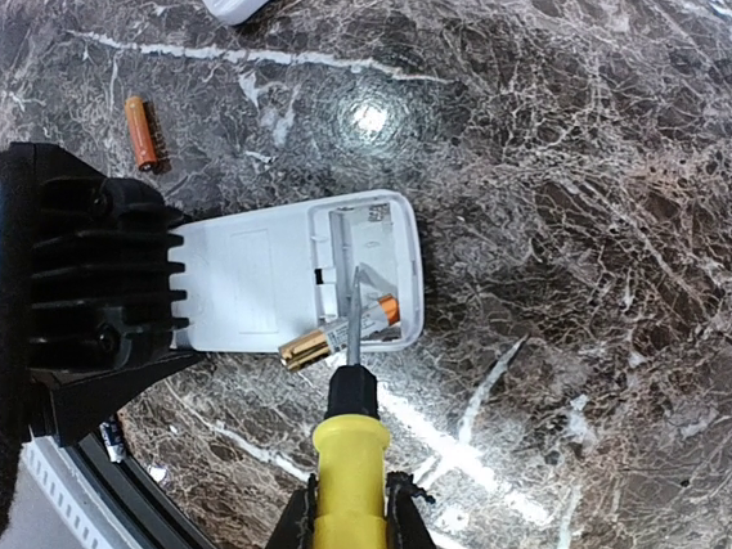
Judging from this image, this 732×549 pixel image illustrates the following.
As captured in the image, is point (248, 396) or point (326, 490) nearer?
point (326, 490)

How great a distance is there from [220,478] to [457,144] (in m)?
0.181

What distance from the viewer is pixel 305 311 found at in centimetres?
15.1

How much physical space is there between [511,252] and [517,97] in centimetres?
5.6

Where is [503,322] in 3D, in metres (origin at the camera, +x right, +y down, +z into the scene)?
(0.047, 0.016, 0.146)

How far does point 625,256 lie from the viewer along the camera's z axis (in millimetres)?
131

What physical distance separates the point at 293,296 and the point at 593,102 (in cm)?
12.7

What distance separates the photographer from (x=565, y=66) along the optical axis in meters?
0.136

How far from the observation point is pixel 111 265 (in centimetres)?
6.2

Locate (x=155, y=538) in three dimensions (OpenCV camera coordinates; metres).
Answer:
(-0.125, 0.158, 0.210)

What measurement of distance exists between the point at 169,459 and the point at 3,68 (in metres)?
0.373

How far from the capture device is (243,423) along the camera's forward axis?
0.599 feet

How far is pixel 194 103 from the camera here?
19.0cm

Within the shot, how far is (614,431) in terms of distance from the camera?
13.2cm

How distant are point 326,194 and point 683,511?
0.188 meters

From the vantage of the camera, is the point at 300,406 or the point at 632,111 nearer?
the point at 632,111

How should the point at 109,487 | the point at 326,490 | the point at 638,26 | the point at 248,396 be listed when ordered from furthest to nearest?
the point at 109,487 > the point at 248,396 > the point at 638,26 > the point at 326,490

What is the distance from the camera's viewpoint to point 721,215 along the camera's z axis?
0.388 ft

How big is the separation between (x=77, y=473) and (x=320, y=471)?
24.5 centimetres

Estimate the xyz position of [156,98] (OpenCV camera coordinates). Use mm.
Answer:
(-108, -93, 199)

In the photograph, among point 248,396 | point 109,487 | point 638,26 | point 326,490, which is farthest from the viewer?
point 109,487

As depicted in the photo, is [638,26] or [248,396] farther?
[248,396]

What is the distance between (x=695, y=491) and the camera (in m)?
0.120
